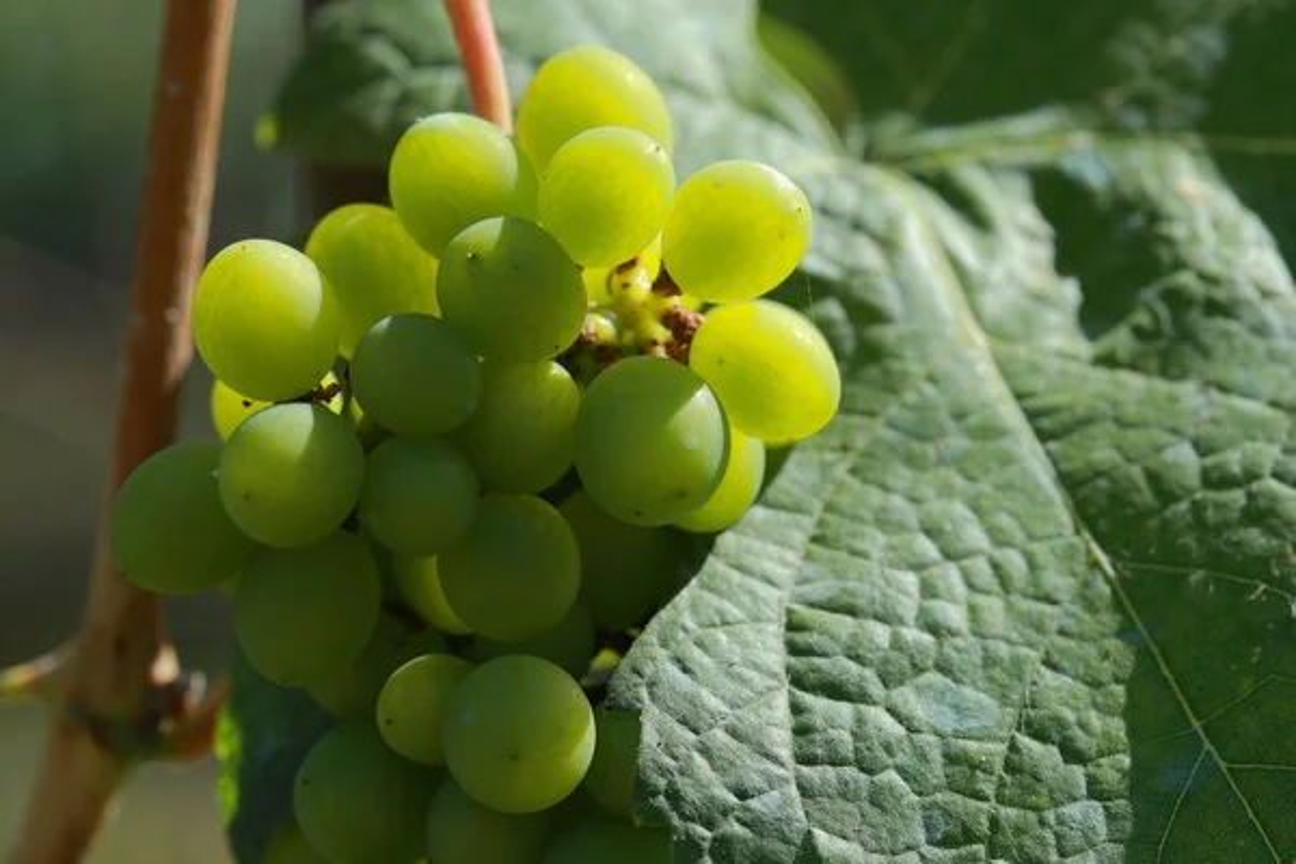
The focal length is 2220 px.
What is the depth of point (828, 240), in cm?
25.6
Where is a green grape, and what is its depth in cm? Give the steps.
Position in the image: (651, 441)
Opposite edges: (642, 357), (657, 523)
Size in the image = √((657 - 642)² + (523 - 357)²) = 167 px
Physical size ≈ 1.5 cm
Distance from the camera = focal length · physical size / size in the image = 2220 · 1.5 / 167 = 19.9 cm
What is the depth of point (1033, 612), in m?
0.218
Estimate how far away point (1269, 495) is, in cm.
22.6
